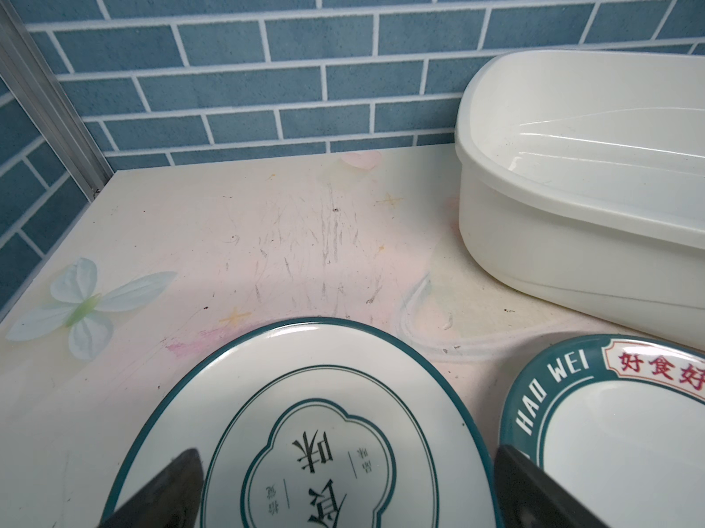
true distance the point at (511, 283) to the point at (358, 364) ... 130 millimetres
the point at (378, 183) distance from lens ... 353 millimetres
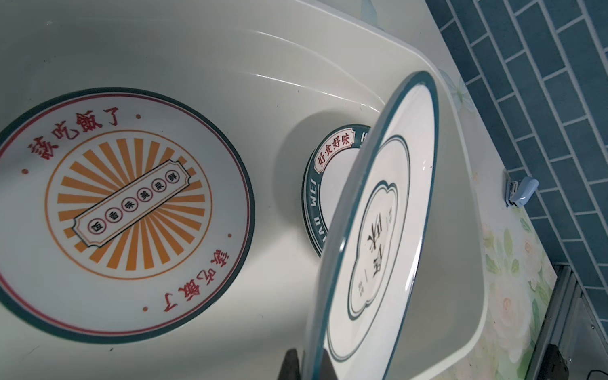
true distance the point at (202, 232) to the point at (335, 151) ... 177 millimetres
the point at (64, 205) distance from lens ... 195 millimetres
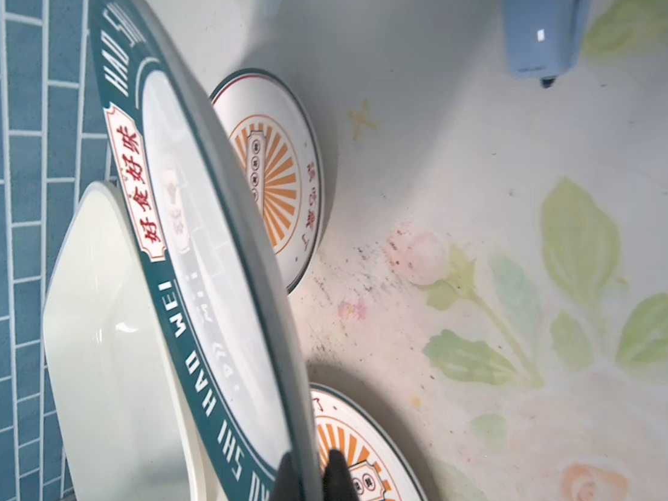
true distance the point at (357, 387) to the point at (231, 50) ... 289 millimetres
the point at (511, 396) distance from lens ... 228 millimetres
